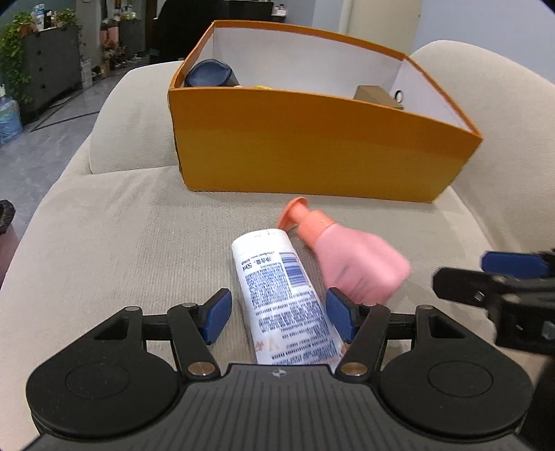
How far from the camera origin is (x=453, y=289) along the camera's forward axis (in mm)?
114

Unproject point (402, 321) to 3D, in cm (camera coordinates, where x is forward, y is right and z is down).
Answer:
(9.1, 5.0, 3.6)

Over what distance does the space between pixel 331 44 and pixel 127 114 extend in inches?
12.70

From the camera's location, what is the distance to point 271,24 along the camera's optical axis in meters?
0.267

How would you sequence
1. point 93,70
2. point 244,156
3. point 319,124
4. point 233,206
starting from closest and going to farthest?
point 319,124 < point 244,156 < point 233,206 < point 93,70

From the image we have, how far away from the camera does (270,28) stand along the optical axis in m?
0.271

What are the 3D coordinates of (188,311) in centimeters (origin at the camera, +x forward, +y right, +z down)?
(9.6, -3.6, 3.2)

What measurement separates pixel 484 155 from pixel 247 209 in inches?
14.73

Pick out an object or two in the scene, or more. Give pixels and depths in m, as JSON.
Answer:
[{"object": "pink pump bottle", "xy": [350, 258], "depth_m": 0.148}]

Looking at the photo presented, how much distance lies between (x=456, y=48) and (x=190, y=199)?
605 mm

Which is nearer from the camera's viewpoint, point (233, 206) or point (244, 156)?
point (244, 156)

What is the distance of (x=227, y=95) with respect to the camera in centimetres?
15.8

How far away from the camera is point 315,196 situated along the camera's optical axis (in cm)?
26.1

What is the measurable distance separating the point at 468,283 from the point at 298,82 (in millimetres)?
361

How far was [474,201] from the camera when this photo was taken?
318 millimetres

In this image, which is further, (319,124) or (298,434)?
(319,124)

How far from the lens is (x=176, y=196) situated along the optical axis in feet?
0.790

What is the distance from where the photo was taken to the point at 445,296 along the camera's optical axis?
0.119m
